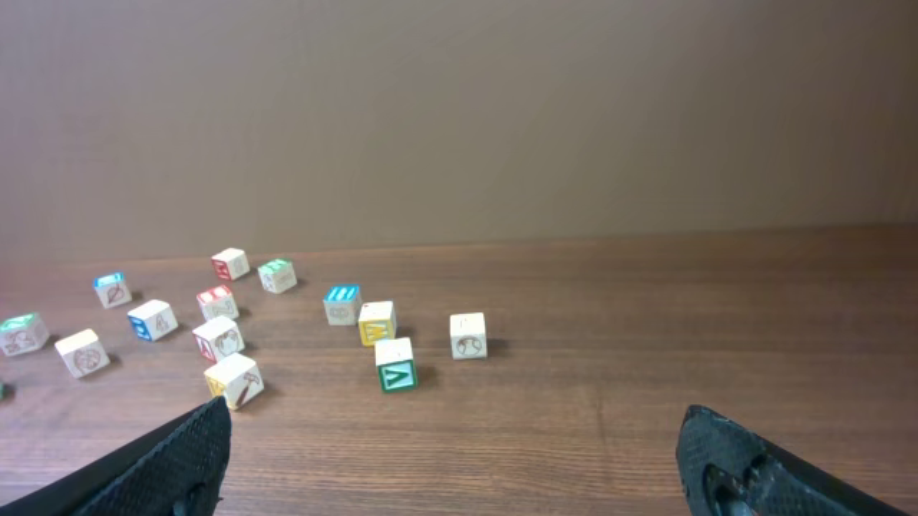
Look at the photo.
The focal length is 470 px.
Q: To get the small wooden cube at (234, 377) out of the picture by the longest sideways route, do I slide it right or left?
A. left B. right
A: B
Q: Which side of the small wooden cube at (234, 377) would I tap, left or right as seen in the image, to move it closer to the green-faced cube at (396, 370)?
A. right B. left
A: B
